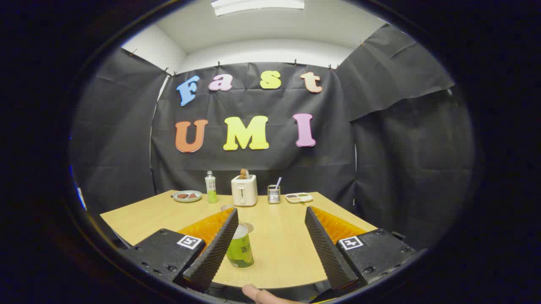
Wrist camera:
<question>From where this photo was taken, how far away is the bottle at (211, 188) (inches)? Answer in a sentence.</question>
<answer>I'd estimate 27.2 inches.</answer>
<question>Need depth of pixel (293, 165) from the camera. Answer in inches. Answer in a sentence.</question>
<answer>The depth is 38.8 inches.</answer>
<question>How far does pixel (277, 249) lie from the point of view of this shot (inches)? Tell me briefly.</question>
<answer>About 11.4 inches.</answer>
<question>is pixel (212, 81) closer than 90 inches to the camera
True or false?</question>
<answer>true</answer>
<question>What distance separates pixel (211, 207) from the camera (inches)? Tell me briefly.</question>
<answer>23.9 inches or so.</answer>
